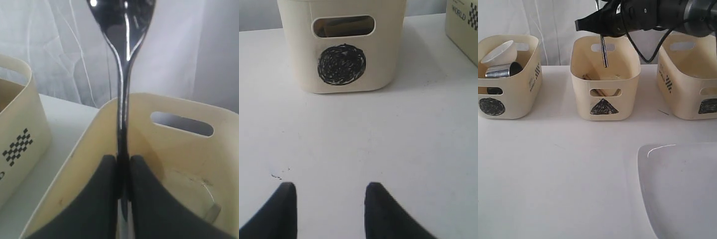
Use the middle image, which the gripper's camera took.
Q1. From the camera's perspective on the wrist, up or down to point at the circle bin at x=343, y=43?
A1. up

Q2. distance left right from fingers to the circle bin at x=343, y=43? Say it as you would aloud.
A2. two centimetres right

Q3. Tell me whether the jaws would still fall short of the circle bin at x=343, y=43 once pushed 60 centimetres along their axis. Return a boolean.
A3. false

